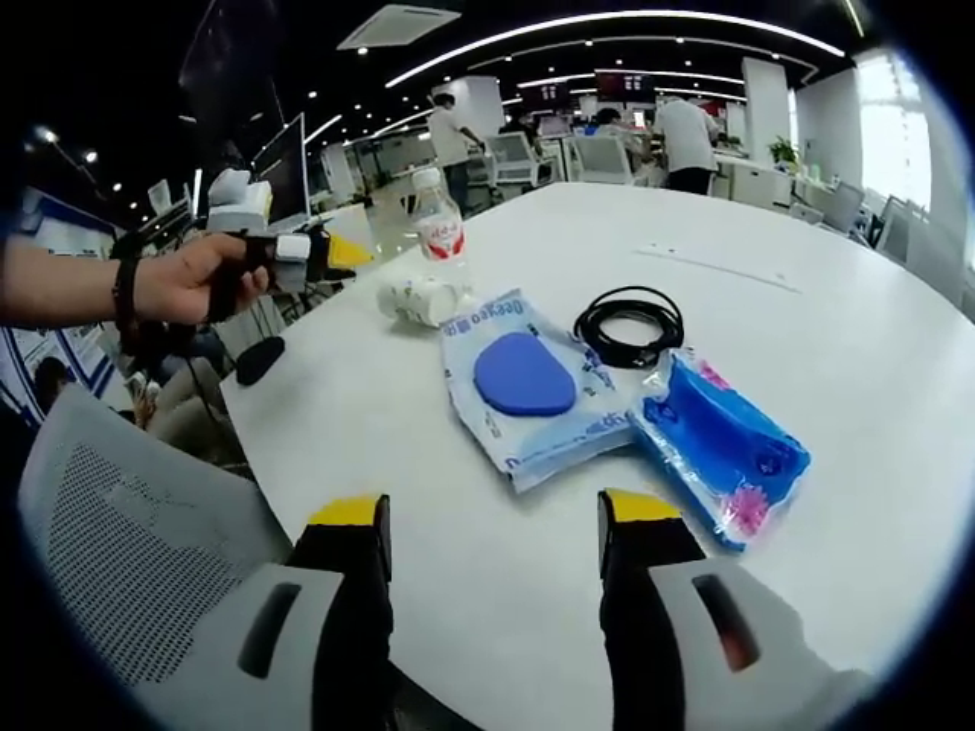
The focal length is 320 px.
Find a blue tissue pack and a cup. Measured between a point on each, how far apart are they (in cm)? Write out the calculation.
Blue tissue pack: at (736, 468), depth ≈ 15.2 cm
Cup: at (424, 300), depth ≈ 34.5 cm
Difference in the image plane ≈ 26.6 cm
Depth difference = 34.5 - 15.2 = 19.3 cm
Total distance = sqrt(difference in the image plane^2 + depth difference^2) = sqrt(26.6^2 + 19.3^2) = 32.9 cm
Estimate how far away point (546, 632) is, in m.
0.124
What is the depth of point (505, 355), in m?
0.296
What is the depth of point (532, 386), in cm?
26.0
